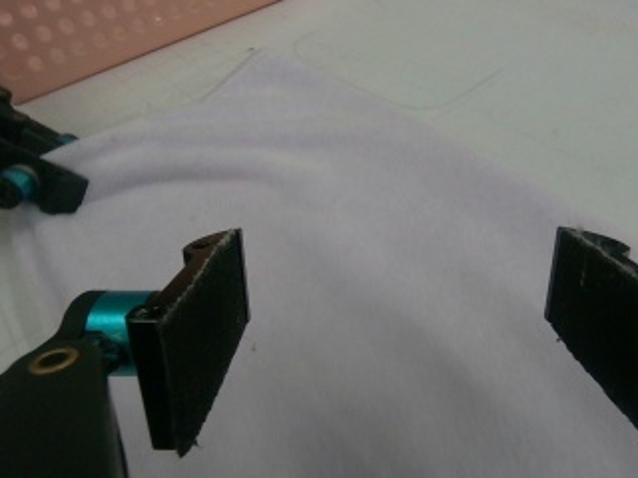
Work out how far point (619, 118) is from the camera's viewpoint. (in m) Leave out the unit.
0.224

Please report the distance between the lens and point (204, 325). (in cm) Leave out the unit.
8.2

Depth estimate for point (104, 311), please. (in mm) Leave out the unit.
78

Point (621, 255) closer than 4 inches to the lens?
yep

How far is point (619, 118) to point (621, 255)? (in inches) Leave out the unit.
7.6

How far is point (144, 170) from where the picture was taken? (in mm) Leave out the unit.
245

